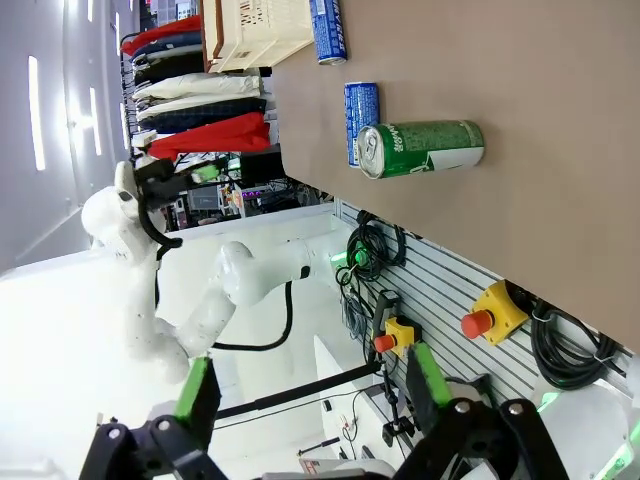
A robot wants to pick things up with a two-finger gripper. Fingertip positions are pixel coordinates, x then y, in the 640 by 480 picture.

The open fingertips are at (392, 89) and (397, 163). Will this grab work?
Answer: No

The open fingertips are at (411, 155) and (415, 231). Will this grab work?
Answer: No

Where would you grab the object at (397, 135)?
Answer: [[390, 113], [399, 185]]

